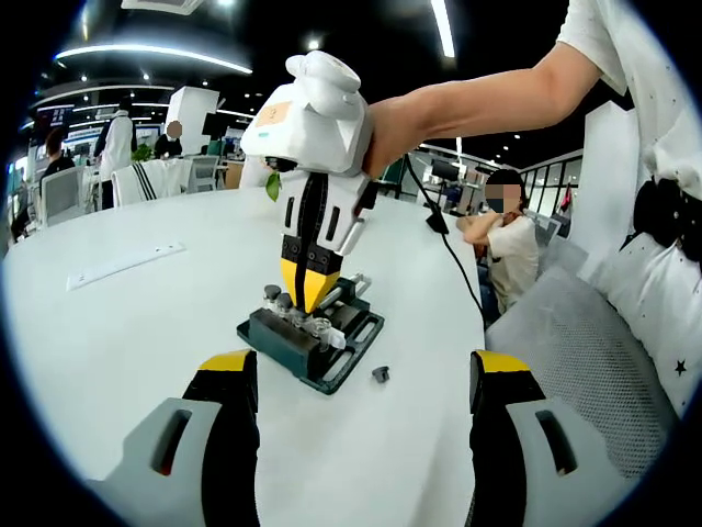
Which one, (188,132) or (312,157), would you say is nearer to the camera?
(312,157)

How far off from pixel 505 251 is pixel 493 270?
153 mm

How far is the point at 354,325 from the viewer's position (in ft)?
0.935

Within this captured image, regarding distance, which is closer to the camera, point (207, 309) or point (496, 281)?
point (207, 309)

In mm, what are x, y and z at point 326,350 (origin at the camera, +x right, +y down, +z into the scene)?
(-33, 96, 221)

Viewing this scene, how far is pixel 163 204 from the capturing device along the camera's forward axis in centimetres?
65.1

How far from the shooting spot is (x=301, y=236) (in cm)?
19.8

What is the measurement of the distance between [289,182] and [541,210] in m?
5.394

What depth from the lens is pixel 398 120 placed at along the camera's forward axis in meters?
0.160

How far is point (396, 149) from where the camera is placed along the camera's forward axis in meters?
0.171

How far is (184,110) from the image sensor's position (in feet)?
11.934

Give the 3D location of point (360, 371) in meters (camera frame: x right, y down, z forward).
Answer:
(0.001, 0.126, 0.231)

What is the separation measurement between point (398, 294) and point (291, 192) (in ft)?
0.933

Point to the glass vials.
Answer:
[319, 325]

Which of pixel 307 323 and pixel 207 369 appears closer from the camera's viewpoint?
pixel 207 369

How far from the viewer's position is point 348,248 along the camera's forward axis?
0.609 feet

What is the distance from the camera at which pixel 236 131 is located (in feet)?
16.037

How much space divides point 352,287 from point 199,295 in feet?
0.757
